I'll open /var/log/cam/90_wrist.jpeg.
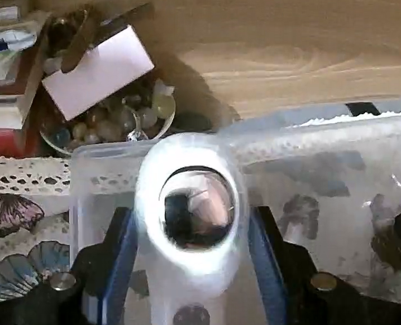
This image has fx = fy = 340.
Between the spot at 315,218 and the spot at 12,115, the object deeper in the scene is the spot at 315,218.
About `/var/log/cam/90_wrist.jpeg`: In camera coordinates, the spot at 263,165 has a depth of 278 mm.
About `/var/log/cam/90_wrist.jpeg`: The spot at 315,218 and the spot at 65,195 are 180 mm apart.
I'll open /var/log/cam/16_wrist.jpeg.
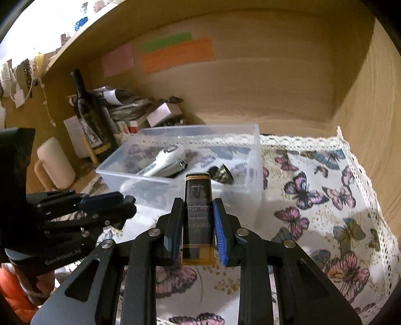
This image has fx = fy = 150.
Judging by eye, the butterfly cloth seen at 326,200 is 176 mm from the camera.
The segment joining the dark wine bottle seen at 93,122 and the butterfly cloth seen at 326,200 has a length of 507 mm.
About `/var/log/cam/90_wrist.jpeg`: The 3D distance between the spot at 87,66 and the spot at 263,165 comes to 157 mm.
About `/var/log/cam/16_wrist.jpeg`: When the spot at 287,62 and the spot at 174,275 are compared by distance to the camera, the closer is the spot at 174,275.
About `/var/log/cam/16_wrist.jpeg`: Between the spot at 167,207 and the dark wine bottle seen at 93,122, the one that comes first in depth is the spot at 167,207.
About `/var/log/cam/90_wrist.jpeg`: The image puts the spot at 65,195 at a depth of 218 mm.
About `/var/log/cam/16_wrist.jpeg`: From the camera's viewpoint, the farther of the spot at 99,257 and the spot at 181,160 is the spot at 181,160.
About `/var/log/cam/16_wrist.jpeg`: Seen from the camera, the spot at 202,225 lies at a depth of 103 mm.
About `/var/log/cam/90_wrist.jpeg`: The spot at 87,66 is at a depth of 208 mm.
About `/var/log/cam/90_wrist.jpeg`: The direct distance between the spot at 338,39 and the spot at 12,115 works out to 313 mm.
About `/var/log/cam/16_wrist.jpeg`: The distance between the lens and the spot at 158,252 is 67 mm.
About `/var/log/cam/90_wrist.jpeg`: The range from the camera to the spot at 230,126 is 358 mm.
